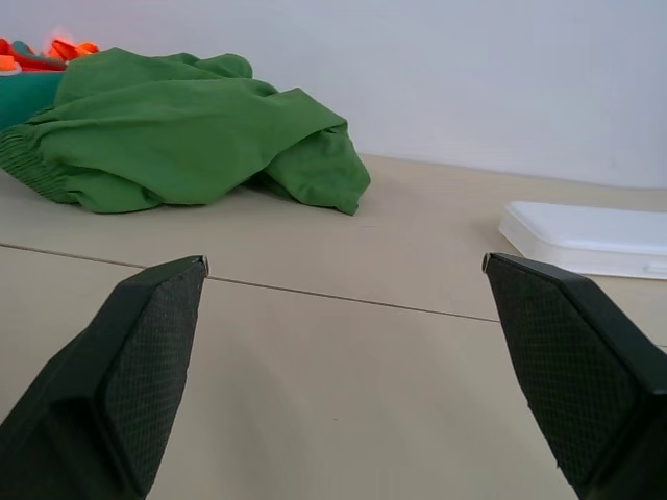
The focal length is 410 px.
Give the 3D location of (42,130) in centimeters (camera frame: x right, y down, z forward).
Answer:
(-20.6, -8.5, 29.3)

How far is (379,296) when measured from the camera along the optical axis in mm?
263

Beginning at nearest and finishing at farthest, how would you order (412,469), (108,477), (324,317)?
1. (108,477)
2. (412,469)
3. (324,317)

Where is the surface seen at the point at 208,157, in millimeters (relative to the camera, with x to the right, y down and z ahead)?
(-98, -75, 338)

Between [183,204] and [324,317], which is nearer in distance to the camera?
[324,317]

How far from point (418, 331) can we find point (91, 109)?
288mm

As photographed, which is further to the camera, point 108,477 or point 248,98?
point 248,98

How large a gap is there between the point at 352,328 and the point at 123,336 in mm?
176

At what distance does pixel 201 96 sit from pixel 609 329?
1.107 ft

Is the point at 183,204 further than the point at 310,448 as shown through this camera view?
Yes

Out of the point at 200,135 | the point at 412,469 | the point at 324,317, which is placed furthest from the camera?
the point at 200,135

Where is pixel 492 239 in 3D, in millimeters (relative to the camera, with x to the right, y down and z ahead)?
(154, -9, 380)

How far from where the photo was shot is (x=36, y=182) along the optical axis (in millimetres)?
315

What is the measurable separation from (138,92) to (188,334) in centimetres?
30.0

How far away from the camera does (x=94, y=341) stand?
6.2cm

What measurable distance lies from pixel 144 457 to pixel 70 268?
0.23 m

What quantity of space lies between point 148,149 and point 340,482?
284 millimetres

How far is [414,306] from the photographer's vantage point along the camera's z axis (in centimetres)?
25.5

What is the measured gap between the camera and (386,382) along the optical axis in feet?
0.62

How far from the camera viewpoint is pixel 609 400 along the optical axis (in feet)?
0.20

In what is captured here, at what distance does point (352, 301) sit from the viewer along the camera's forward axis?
25.6cm

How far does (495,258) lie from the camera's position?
99mm

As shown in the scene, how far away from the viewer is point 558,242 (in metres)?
0.33
